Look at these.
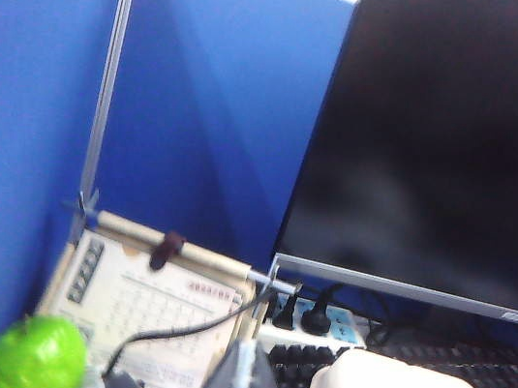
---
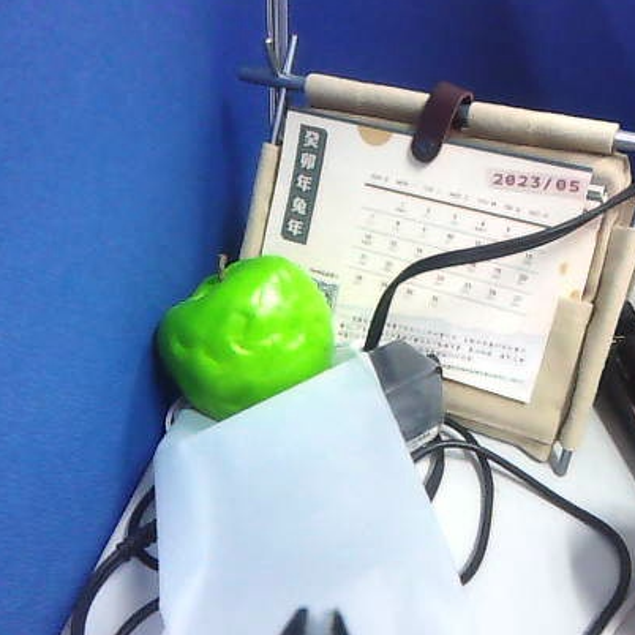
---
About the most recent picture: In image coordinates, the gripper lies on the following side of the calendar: left.
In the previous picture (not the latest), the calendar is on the left.
